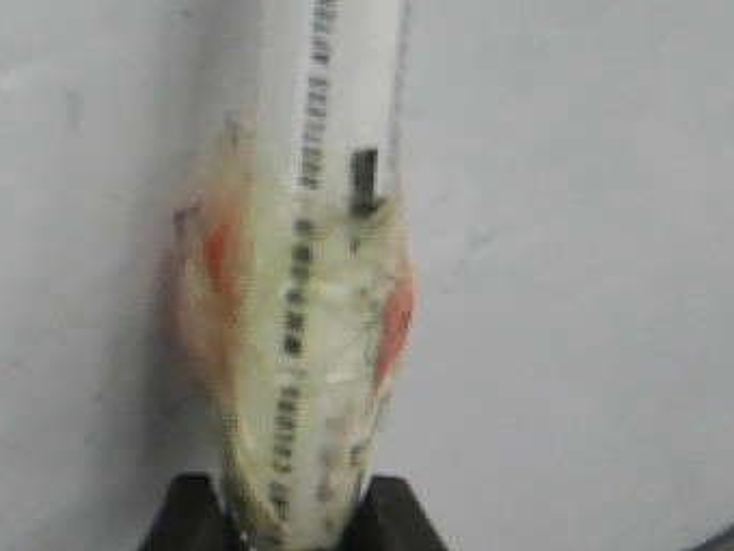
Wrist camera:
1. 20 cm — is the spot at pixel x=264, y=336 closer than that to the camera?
yes
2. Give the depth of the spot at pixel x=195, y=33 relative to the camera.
11.6 cm
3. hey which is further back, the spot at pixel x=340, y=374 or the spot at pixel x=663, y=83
the spot at pixel x=663, y=83
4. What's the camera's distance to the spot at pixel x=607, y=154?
16.6 cm
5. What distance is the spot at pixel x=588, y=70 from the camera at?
15.6 cm
